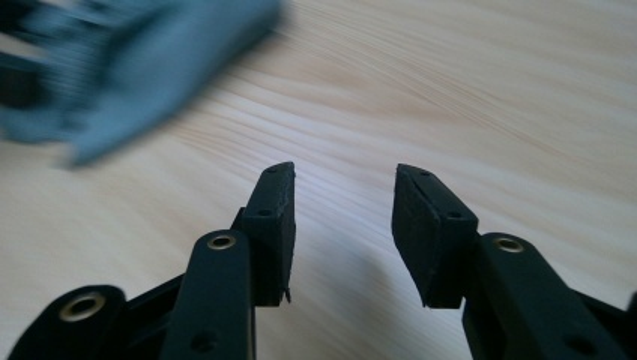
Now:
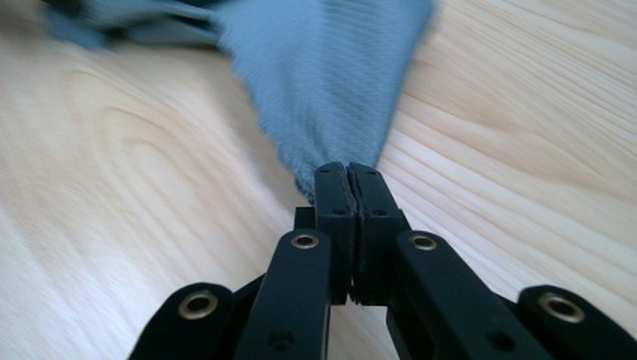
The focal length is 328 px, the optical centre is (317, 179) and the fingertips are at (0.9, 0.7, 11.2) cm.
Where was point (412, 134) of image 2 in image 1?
[262, 101]
